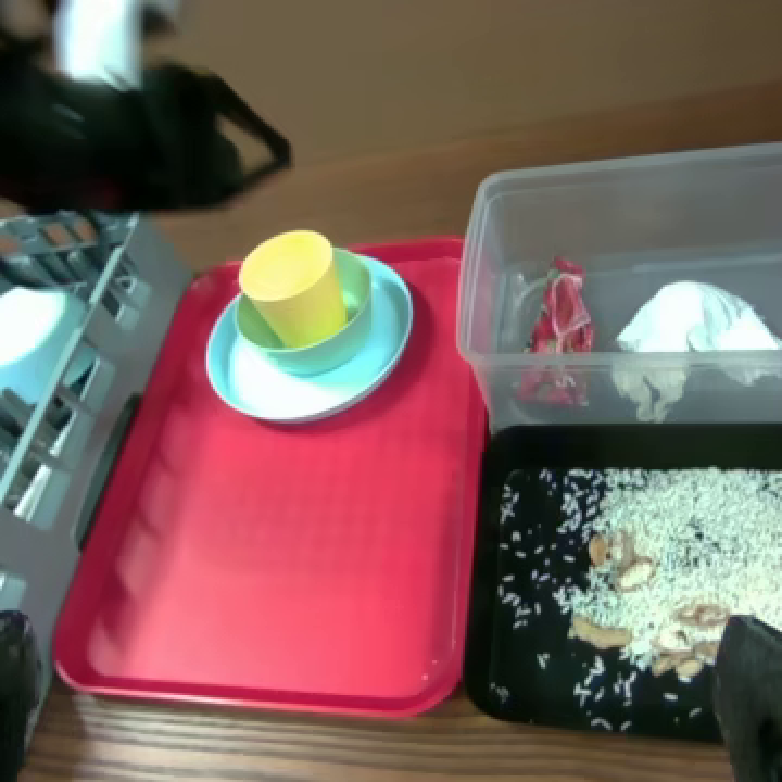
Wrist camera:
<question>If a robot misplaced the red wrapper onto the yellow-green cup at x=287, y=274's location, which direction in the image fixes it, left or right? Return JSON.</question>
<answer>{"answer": "right"}</answer>
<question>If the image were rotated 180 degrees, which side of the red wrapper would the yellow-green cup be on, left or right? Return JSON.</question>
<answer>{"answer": "right"}</answer>
